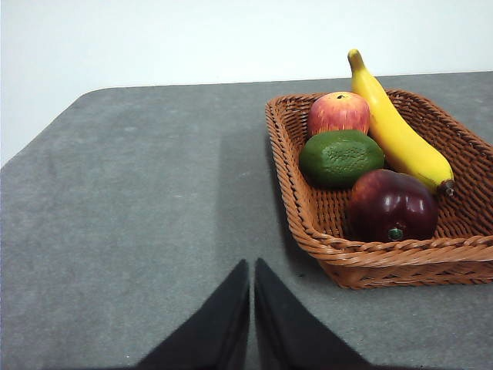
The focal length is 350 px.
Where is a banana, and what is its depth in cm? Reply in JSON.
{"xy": [408, 152], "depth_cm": 34.1}
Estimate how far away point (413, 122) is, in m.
0.42
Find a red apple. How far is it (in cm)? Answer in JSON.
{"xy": [340, 109], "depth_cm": 37.1}
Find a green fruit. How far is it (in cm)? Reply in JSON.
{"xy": [334, 157], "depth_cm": 32.7}
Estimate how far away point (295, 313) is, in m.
0.09
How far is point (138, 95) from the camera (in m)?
0.65
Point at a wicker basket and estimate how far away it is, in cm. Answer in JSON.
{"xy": [457, 256], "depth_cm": 20.6}
